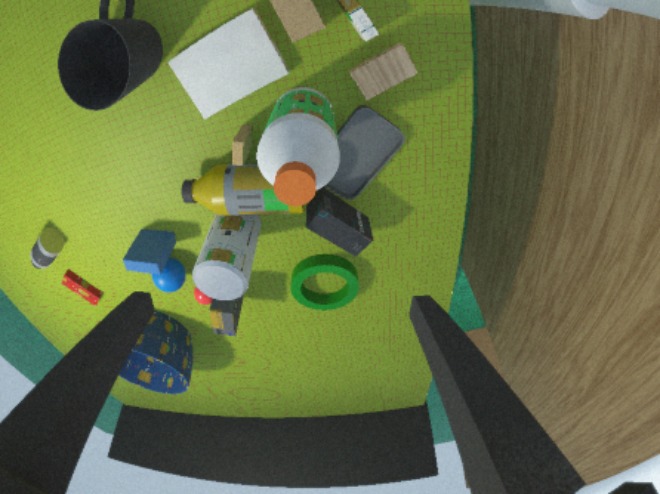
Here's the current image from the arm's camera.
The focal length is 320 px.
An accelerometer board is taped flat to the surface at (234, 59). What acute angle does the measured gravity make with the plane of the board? around 90°
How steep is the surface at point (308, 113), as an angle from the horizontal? around 90°
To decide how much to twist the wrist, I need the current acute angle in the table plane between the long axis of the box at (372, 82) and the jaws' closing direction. around 34°
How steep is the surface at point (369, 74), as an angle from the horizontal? around 1°
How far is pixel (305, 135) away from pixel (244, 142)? around 4 inches
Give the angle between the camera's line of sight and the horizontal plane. around 49°
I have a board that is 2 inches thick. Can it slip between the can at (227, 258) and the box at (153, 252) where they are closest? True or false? true
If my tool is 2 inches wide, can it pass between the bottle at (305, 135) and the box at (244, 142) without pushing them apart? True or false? false
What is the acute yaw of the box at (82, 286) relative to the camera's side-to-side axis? around 46°
